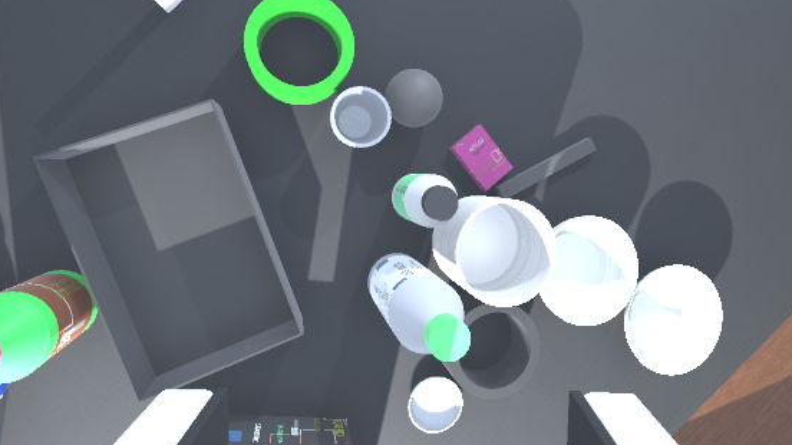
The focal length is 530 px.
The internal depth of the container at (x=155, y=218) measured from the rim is 5.4 cm.
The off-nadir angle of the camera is 13 deg.
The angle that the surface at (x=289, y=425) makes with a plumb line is 0 deg.
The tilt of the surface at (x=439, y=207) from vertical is 90 deg.
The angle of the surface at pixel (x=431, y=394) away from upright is 90 deg.
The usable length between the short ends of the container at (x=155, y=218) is 21.8 cm.
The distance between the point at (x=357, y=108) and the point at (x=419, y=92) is 7.4 cm.
